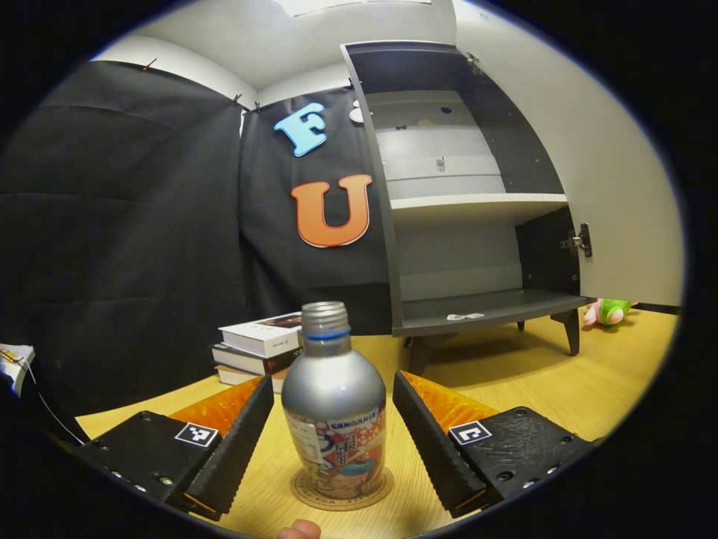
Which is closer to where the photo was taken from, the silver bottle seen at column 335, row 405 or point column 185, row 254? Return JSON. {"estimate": "silver bottle seen at column 335, row 405"}
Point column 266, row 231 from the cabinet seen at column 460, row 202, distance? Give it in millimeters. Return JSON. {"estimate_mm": 749}
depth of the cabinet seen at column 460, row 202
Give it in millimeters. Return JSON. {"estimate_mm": 311}
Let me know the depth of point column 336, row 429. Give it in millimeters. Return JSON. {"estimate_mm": 97}
